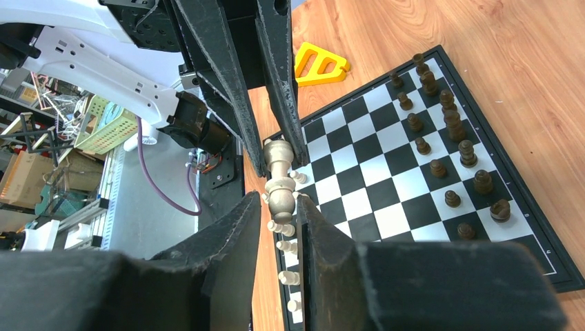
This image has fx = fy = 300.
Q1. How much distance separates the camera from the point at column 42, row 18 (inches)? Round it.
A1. I'd say 12in.

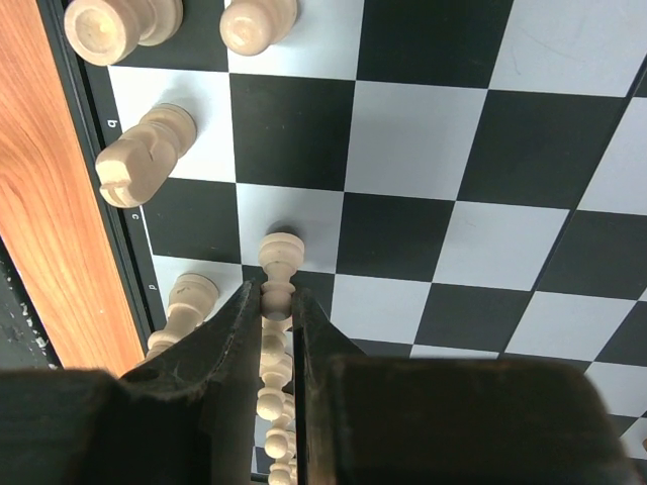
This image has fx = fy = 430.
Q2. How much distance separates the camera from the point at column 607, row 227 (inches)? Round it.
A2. I'd say 6in.

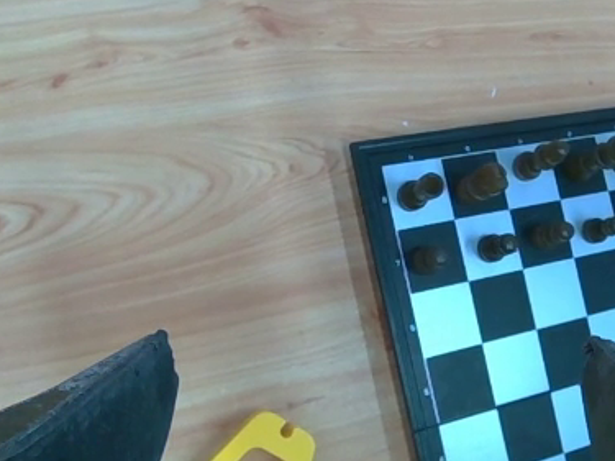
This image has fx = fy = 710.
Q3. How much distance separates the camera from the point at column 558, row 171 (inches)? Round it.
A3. I'd say 16in.

